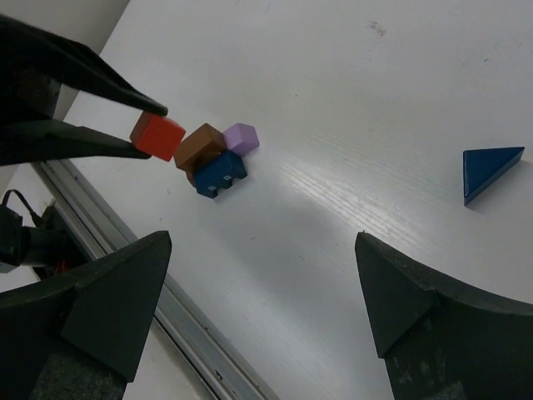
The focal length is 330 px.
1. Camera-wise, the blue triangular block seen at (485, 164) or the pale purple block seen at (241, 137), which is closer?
The blue triangular block sits closer.
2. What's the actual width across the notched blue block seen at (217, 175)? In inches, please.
Somewhere near 1.5 inches.
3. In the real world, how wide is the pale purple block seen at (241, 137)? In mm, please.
Probably around 42 millimetres.
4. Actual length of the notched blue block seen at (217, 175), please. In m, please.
Roughly 0.066 metres.
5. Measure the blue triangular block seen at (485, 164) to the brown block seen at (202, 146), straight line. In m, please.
It's about 0.280 metres.
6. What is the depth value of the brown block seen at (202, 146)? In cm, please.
About 37.8 centimetres.
